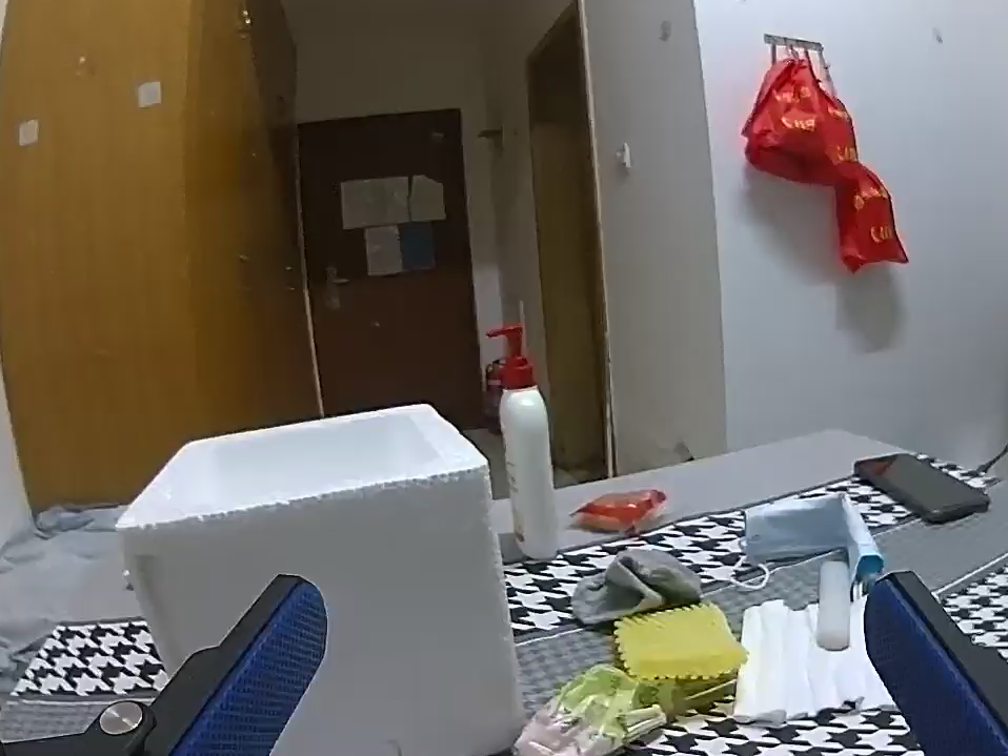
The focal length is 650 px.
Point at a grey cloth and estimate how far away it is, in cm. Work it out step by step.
Position in the image: (639, 579)
Edges: (573, 595), (687, 568)
Apparent span = √((687 - 573)² + (595 - 568)²) = 117 px
Real span ≈ 8.2 cm
Depth = focal length · real span / apparent span = 650 · 8.2 / 117 = 45.6 cm
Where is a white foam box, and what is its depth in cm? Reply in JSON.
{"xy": [369, 504], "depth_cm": 26.4}
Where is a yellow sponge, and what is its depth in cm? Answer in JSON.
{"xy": [685, 641], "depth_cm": 37.6}
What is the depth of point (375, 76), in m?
3.56
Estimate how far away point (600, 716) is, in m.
0.29
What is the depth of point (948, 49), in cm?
174.7
